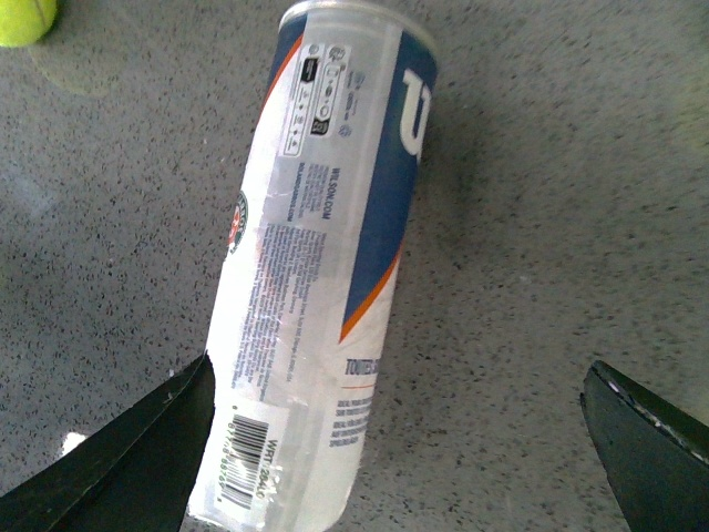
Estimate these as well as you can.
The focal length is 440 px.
Prompt: Is the separation between the can and the tool tip below 30 mm?
Response: No

